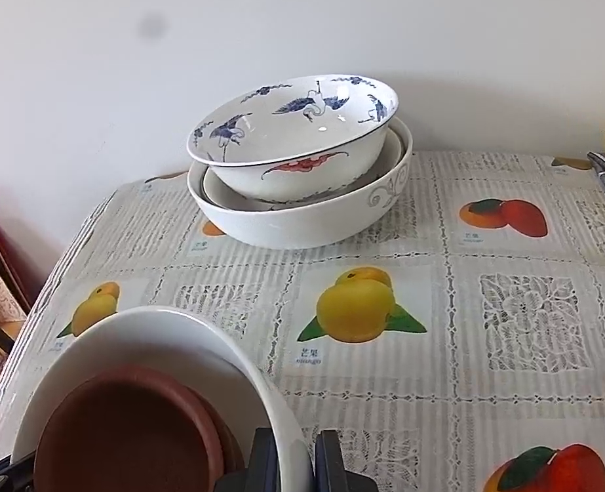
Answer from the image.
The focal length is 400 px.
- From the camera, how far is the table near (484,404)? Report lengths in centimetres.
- 21.5 centimetres
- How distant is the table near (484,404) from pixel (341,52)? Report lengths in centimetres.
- 35.7 centimetres
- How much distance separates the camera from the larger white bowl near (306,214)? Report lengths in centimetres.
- 28.2 centimetres
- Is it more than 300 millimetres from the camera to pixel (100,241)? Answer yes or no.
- yes
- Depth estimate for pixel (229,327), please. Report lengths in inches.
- 11.7 inches
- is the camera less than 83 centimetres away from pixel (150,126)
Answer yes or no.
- yes
